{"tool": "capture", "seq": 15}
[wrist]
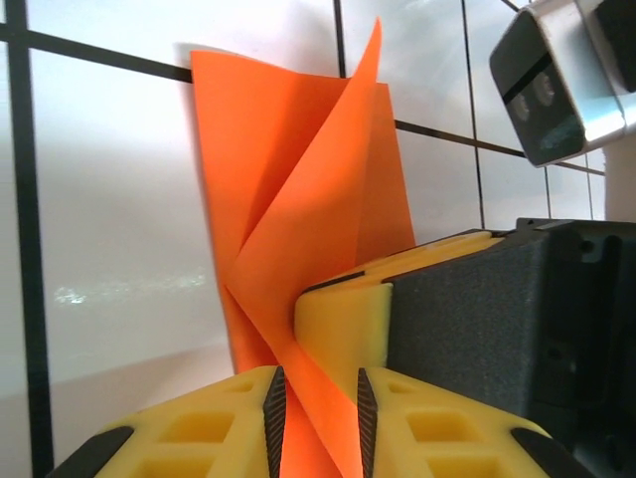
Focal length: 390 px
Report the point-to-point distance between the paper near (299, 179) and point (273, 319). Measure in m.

around 0.044 m

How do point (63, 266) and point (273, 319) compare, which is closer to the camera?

point (63, 266)

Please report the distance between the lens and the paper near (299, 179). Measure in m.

around 0.125 m

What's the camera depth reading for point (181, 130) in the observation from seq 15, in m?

around 0.107 m

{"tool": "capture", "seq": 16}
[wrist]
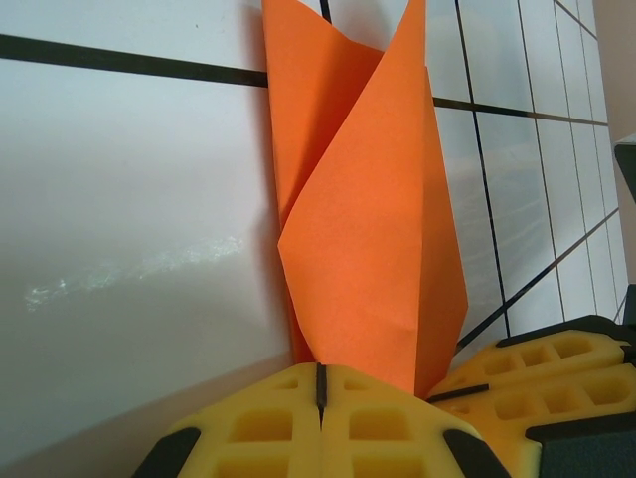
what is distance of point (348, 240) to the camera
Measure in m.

around 0.100 m

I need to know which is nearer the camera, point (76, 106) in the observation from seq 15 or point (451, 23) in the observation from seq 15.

point (76, 106) in the observation from seq 15

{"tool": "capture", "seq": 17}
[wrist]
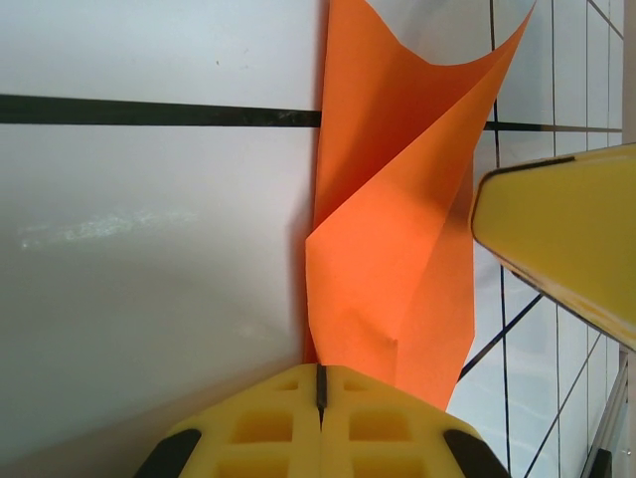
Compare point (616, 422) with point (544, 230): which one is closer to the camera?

point (544, 230)

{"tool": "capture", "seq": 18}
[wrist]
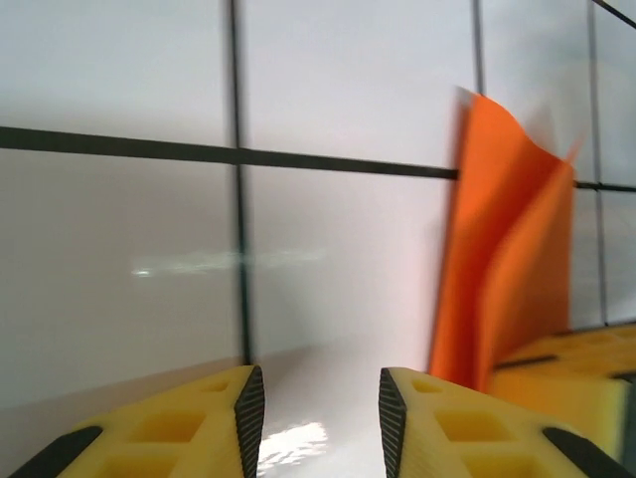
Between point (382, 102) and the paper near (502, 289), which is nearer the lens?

point (382, 102)

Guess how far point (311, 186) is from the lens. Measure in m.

around 0.107 m

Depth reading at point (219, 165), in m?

around 0.093 m

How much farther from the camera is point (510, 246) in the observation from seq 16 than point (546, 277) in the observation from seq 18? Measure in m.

0.037 m

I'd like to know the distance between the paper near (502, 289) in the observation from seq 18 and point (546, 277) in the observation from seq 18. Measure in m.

around 0.036 m

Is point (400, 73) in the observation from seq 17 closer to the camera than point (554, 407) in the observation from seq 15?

no

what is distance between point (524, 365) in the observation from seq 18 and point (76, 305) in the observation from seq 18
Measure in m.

around 0.133 m

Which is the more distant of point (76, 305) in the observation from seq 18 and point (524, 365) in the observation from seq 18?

point (524, 365) in the observation from seq 18

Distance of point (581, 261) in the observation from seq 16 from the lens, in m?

around 0.315 m

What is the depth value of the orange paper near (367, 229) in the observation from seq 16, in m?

around 0.103 m

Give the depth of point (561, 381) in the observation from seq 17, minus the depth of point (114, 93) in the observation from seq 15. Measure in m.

0.187 m

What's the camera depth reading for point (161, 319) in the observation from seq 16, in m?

around 0.077 m

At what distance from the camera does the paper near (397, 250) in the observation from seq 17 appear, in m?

around 0.119 m

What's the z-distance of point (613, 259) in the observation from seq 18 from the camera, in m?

around 0.212 m

